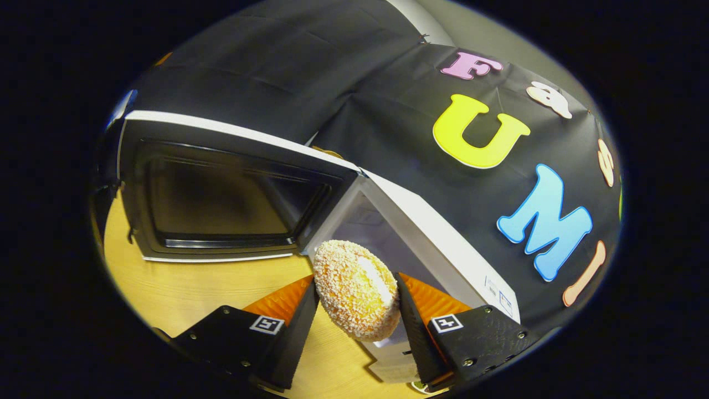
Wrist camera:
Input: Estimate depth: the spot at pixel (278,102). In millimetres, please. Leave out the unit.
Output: 857
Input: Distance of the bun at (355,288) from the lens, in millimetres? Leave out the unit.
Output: 108
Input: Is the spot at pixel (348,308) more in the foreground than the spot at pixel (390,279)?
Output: Yes.
